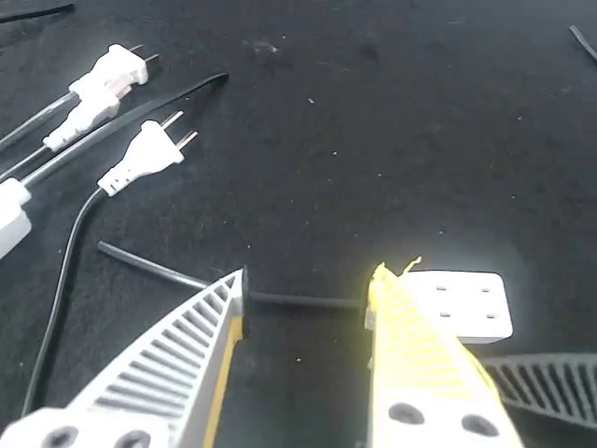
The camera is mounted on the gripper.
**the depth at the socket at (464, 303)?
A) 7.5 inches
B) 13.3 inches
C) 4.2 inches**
A) 7.5 inches

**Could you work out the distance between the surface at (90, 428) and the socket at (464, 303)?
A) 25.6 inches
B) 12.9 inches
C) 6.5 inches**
C) 6.5 inches

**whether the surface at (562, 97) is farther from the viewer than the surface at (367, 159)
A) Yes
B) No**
A) Yes

